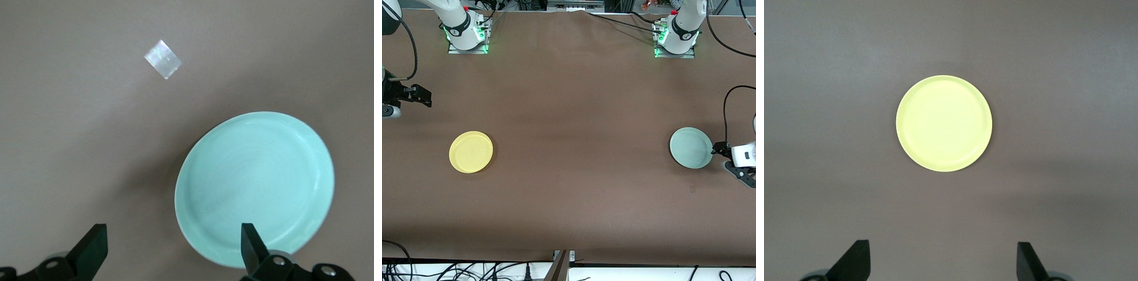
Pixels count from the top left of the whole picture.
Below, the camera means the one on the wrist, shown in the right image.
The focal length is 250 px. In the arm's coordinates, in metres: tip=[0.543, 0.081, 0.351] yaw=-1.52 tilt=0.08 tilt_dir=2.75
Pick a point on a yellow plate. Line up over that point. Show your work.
Yellow plate: pixel (944, 123)
Spot straight below the gripper: (961, 153)
Gap right in the image ≈ -0.033 m
Gap up in the image ≈ 0.062 m
Image right, in the arm's axes = (cos(yaw), sin(yaw)) = (cos(-1.52), sin(-1.52)) = (0.051, -0.999)
Image up, in the arm's axes = (-sin(yaw), cos(yaw)) = (0.999, 0.051)
Move = gap right × image right + gap up × image up = -0.033 × (0.051, -0.999) + 0.062 × (0.999, 0.051) = (0.060, 0.036) m
Target = tip + move = (0.543, 0.081) + (0.060, 0.036) = (0.603, 0.117) m
Length of the move = √(0.060² + 0.036²) = 0.070 m
Lined up before the move (within 0.02 m)? 0.070 ≥ 0.02, so no
